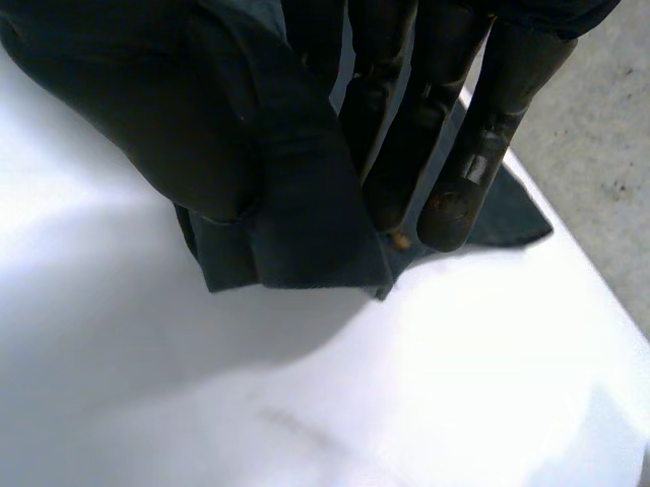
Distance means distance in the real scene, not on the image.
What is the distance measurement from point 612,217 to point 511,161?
14.0 cm

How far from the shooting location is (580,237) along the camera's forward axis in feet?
1.71

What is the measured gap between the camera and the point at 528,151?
1.793 ft

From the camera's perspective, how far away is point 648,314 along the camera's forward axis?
488 millimetres

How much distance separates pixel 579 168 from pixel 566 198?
0.132 ft

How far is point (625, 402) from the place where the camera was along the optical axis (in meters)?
0.36

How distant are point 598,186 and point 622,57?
0.15m

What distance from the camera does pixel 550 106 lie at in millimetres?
520

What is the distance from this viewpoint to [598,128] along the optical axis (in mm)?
489

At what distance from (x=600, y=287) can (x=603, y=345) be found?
0.383 feet

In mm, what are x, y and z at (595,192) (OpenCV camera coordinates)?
(348, -61, 503)

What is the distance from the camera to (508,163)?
52.9cm

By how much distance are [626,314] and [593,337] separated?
15.6cm

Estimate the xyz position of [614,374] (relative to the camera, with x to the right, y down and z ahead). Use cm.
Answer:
(27.5, 12.6, 37.1)

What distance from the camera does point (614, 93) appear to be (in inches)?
18.61

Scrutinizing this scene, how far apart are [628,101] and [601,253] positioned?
185 millimetres

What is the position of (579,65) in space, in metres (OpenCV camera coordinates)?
(0.320, -0.217, 0.491)

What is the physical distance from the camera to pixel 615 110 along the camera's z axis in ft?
1.56
